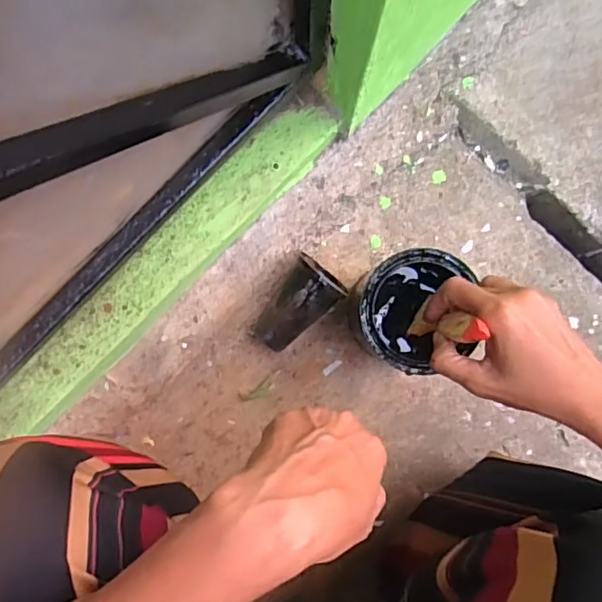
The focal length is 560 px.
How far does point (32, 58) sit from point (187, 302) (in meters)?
0.335

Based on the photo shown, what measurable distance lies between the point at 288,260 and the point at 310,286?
6.1 centimetres

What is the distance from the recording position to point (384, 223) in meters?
0.584

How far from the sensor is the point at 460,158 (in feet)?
1.918

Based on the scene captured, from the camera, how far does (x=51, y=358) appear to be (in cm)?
51.7

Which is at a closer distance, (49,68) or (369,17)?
(49,68)

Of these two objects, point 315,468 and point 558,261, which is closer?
point 315,468

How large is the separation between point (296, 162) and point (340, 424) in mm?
305

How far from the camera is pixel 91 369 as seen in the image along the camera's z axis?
0.520 metres

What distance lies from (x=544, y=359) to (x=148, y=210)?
0.313 meters

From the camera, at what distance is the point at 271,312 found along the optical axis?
0.542 m

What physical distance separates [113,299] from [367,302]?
0.780ft

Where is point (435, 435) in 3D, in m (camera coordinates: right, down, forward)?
(0.137, 0.138, 0.572)

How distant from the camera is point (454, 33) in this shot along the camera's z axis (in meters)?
0.567

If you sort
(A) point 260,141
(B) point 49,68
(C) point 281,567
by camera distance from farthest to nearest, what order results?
(A) point 260,141 → (B) point 49,68 → (C) point 281,567

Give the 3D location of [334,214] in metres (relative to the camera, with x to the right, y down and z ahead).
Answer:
(0.035, -0.090, 0.579)

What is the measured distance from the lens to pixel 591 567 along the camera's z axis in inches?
9.56

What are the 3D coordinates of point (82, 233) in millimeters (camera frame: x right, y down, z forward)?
(-164, -51, 421)

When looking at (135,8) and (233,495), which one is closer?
(233,495)

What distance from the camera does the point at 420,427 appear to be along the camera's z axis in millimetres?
573

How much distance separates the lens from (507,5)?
574 mm

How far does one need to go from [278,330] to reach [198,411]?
4.81 inches

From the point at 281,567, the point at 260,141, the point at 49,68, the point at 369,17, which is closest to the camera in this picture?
the point at 281,567
